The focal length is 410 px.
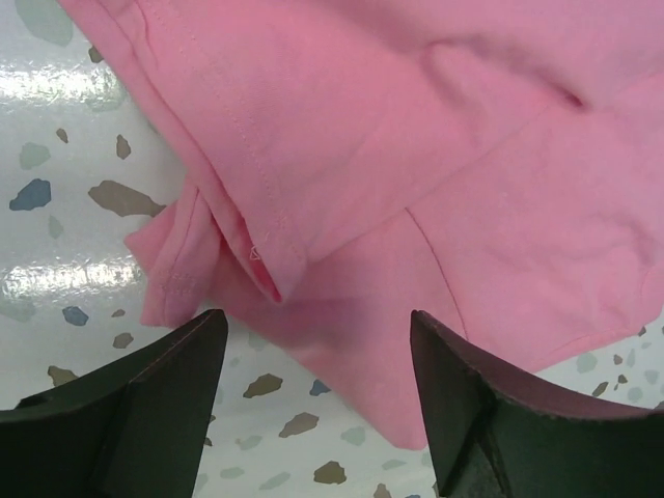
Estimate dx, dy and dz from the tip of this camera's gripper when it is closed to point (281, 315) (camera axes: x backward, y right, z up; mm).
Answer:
(-37, -18, -5)

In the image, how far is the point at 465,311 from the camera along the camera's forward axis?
21.8 centimetres

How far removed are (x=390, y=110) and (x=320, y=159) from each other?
0.039m

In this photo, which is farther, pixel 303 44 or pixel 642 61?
pixel 642 61

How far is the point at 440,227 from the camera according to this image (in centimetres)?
20.2

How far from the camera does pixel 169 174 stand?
160 mm

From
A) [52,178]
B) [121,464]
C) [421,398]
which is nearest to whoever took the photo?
[121,464]

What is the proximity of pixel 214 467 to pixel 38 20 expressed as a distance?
0.652 feet

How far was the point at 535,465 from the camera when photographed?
0.190 feet

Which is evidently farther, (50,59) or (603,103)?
(603,103)

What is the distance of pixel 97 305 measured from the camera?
0.164m

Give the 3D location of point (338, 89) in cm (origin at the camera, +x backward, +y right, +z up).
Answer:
(-17.1, 0.0, 6.9)

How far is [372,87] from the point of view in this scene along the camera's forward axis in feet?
0.574

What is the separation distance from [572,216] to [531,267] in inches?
1.44

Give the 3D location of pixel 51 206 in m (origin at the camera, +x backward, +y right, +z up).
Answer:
(-0.151, -0.108, 0.017)

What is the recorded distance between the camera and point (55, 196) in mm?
150

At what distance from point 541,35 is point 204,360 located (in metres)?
0.202

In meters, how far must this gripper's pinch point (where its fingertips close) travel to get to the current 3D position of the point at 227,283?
0.049

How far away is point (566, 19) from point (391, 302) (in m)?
0.157

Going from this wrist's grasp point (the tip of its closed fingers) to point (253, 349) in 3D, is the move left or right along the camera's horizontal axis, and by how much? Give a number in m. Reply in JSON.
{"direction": "left", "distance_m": 0.031}

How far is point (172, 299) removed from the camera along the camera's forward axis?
143mm

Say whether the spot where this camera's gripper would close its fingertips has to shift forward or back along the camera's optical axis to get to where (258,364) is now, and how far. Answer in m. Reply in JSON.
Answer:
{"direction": "forward", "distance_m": 0.042}

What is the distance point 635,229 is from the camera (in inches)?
9.50

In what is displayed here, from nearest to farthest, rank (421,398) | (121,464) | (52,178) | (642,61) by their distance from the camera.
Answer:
(121,464), (421,398), (52,178), (642,61)

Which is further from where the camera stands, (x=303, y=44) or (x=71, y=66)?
(x=303, y=44)

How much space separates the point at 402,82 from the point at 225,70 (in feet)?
0.247

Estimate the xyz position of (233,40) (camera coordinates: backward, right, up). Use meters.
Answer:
(-0.155, -0.040, 0.082)
